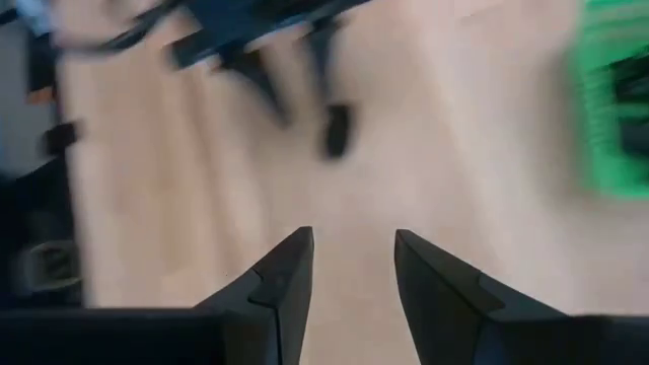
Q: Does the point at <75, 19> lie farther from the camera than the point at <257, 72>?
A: Yep.
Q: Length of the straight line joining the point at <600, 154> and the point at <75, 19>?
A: 607 mm.
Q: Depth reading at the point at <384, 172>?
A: 309 mm.
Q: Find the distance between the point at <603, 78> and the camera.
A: 277 mm.
